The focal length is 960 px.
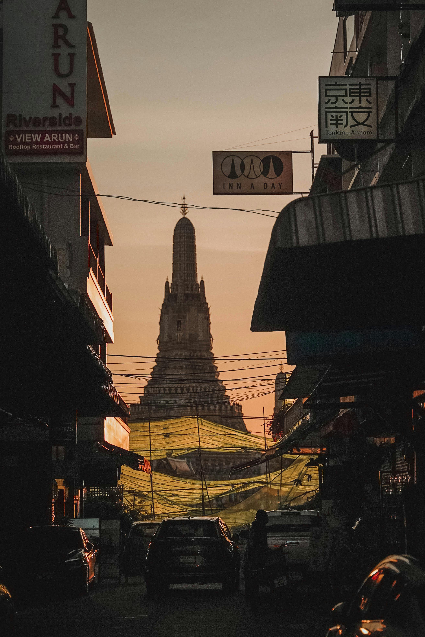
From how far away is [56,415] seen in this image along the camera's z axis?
25828 millimetres

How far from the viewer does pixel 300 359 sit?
1206cm

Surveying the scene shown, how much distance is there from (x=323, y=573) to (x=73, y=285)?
65.4ft

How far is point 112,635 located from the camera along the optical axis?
481 inches

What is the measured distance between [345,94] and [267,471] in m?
47.3

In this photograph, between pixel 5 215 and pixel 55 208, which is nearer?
pixel 5 215

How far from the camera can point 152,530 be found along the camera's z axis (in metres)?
29.6

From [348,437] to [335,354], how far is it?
1669 centimetres

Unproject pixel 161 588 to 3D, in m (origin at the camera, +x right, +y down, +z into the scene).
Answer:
(-0.98, 5.19, 18.47)

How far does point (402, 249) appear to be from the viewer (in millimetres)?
8727

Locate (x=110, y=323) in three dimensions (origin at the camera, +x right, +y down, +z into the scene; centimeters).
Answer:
(-474, 21, 4459)

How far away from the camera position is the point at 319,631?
40.8ft

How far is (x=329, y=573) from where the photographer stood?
1523 cm

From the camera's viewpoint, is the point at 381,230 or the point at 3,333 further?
the point at 3,333

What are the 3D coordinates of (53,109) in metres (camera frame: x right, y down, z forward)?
(-5.12, -6.70, 30.92)

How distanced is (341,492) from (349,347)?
20266 millimetres

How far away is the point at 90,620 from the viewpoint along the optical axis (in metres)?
14.3

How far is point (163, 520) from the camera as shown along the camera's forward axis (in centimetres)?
1917

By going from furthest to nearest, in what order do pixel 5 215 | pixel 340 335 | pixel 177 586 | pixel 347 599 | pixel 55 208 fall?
1. pixel 55 208
2. pixel 177 586
3. pixel 340 335
4. pixel 5 215
5. pixel 347 599

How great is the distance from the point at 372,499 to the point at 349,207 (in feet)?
42.7

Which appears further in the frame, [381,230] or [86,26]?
[86,26]

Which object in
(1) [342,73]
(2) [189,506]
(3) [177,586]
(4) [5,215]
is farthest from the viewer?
(2) [189,506]

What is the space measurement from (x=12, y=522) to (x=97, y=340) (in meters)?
17.5
